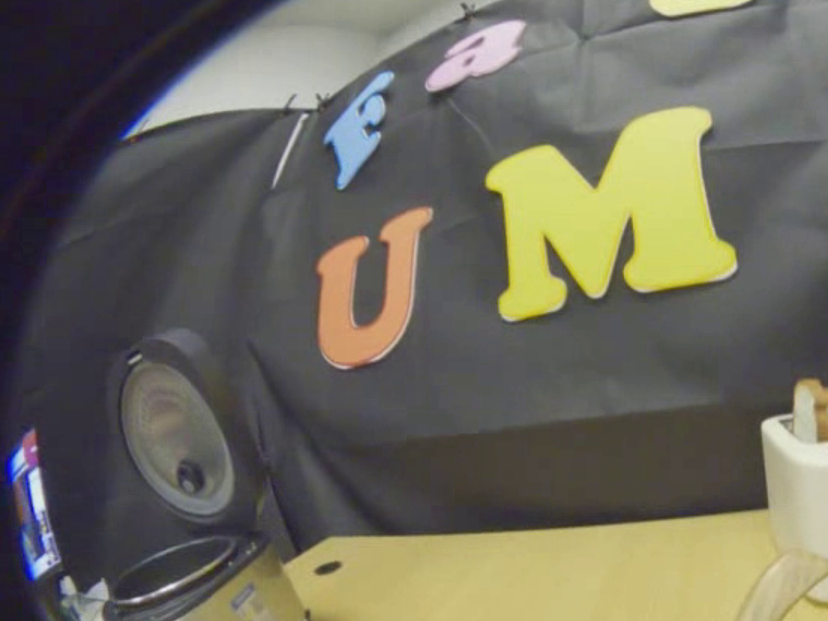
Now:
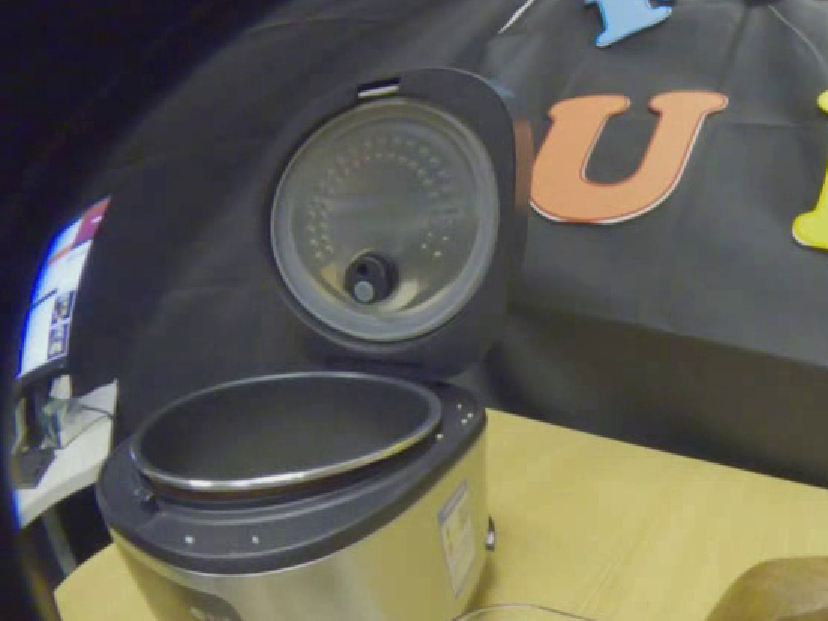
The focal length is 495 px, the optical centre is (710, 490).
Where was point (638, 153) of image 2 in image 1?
[382, 286]
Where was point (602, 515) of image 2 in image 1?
[406, 601]
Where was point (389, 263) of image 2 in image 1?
[193, 465]
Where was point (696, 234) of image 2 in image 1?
[435, 343]
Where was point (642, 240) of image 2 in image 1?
[403, 364]
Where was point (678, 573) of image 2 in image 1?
out of view
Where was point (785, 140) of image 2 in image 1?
[477, 229]
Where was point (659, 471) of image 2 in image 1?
[465, 553]
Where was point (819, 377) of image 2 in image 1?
[562, 430]
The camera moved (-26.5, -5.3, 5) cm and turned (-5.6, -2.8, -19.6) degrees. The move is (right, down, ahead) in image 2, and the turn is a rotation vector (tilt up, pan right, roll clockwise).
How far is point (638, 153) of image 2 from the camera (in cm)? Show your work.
Match in image 1: (382, 286)
Lens distortion: too large to triangulate
Depth ~ 59.4 cm
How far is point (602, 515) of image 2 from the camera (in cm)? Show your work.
Match in image 1: (406, 601)
Lens distortion: too large to triangulate
Depth ~ 48.9 cm
